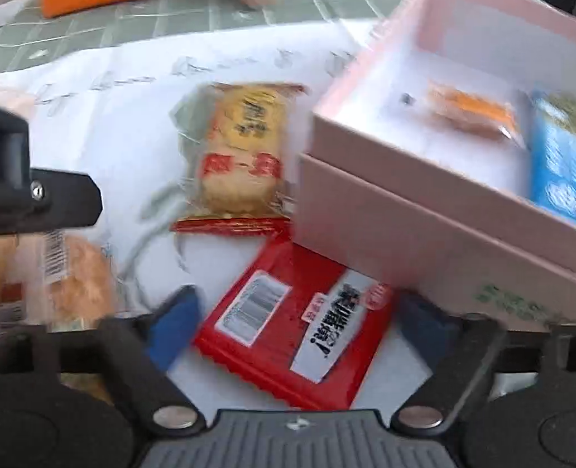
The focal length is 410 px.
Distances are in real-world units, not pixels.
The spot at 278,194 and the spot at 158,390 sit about 0.123 m from each other.
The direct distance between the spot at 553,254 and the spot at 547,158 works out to 0.104 m.
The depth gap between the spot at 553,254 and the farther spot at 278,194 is 0.069 m.
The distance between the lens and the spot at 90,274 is 0.144 m.
